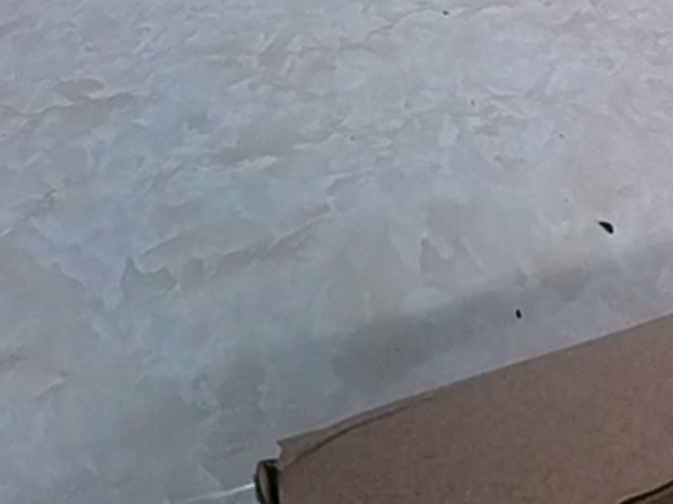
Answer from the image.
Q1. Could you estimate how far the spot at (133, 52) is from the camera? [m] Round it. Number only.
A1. 0.32

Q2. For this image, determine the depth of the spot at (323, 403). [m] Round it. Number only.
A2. 0.21

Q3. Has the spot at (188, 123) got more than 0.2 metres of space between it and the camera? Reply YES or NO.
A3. YES

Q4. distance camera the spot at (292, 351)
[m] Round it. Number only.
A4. 0.22

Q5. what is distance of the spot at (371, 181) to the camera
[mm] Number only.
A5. 261

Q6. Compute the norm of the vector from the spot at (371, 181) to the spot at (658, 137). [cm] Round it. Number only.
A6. 13

